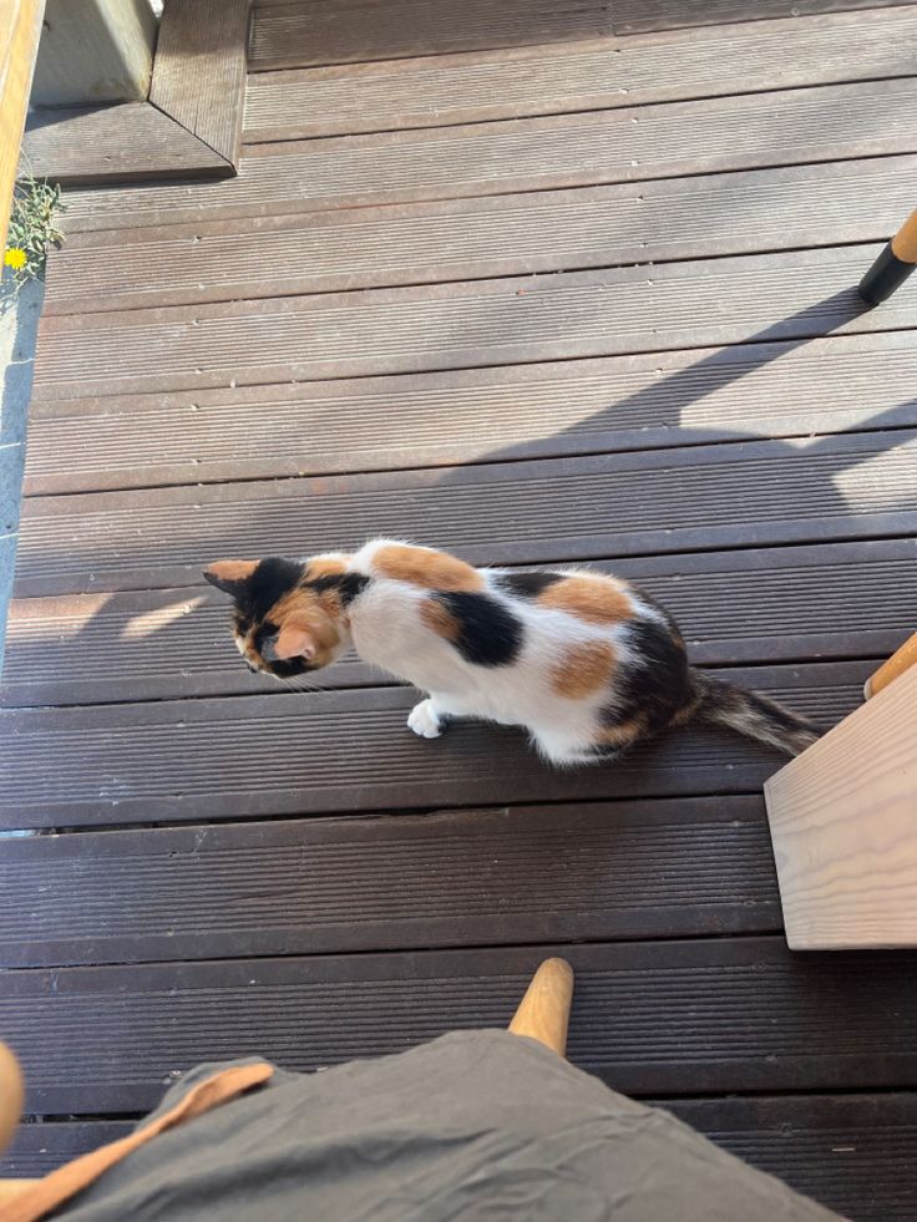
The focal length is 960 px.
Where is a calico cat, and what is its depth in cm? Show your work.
Location: (494, 644)
Edges: (204, 574), (817, 734)
Apparent size = √((817 − 204)² + (734 − 574)²) = 634 px
Physical size ≈ 53.0 cm
Distance from the camera = focal length × physical size ÷ apparent size = 960 × 53.0 ÷ 634 = 80.3 cm
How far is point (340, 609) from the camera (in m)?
0.802
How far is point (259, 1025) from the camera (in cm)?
86.9
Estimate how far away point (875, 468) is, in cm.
100.3
